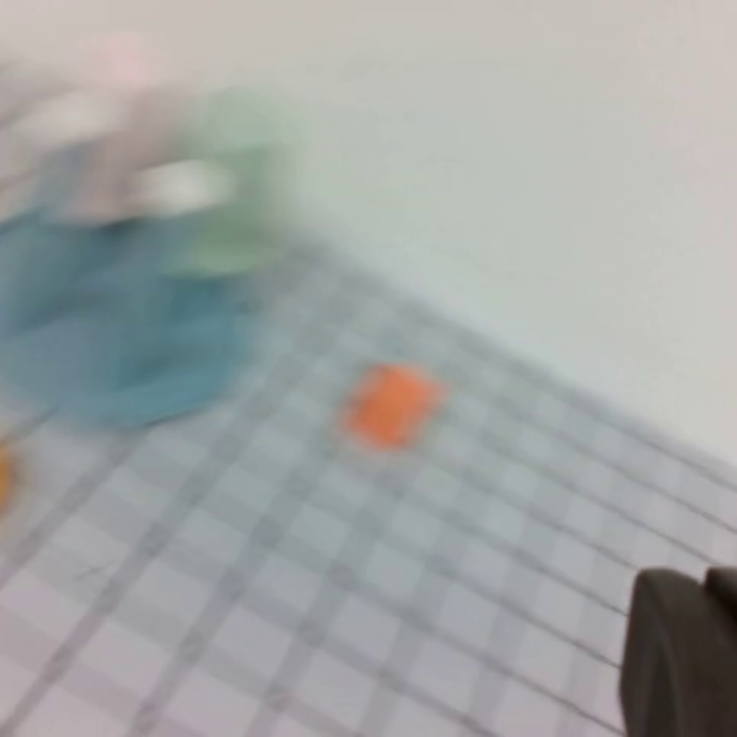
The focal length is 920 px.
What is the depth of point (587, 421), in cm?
65.7
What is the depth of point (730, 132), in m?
0.510
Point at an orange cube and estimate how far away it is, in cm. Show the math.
Location: (396, 398)
Endpoints: (370, 442), (413, 369)
Size in pixels = sqrt((413 - 370)**2 + (442 - 369)**2) = 85 px
Actual size ~ 5.3 cm
Distance = focal length * actual size / size in pixels = 920 * 5.3 / 85 = 57.4 cm
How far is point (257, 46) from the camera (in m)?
0.609
